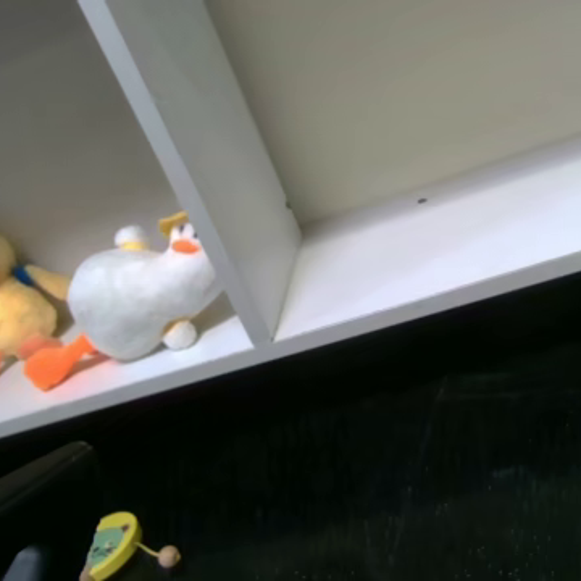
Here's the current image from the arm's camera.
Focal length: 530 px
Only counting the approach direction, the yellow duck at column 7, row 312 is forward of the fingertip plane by 11.4 in.
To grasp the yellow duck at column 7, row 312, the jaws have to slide left.
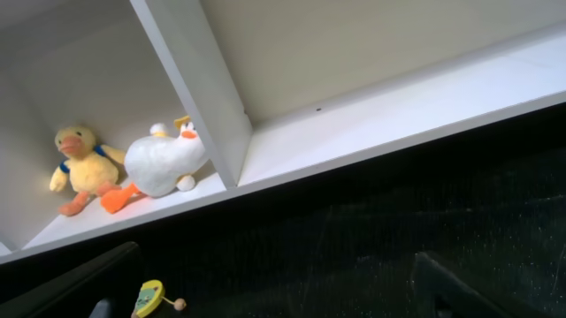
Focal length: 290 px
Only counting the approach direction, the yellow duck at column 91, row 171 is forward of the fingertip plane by 11.3 in.
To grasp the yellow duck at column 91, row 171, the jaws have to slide left.
